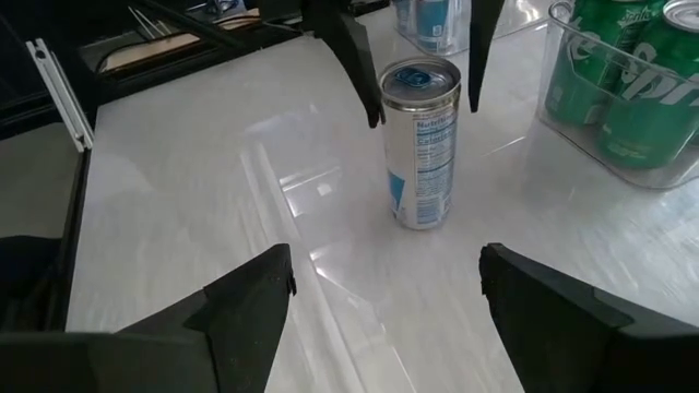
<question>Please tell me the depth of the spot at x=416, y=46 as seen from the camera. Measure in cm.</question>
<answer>Around 52.2 centimeters.</answer>
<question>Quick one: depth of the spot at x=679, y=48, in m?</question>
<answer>Looks like 0.239 meters.</answer>
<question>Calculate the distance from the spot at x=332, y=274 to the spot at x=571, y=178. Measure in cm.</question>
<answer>That's roughly 23.6 centimeters.</answer>
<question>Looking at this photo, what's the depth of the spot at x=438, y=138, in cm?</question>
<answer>Looks like 23.3 centimeters.</answer>
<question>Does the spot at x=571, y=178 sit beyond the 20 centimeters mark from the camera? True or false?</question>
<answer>True</answer>
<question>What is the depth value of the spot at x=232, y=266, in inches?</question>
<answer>It's roughly 12.7 inches from the lens.</answer>
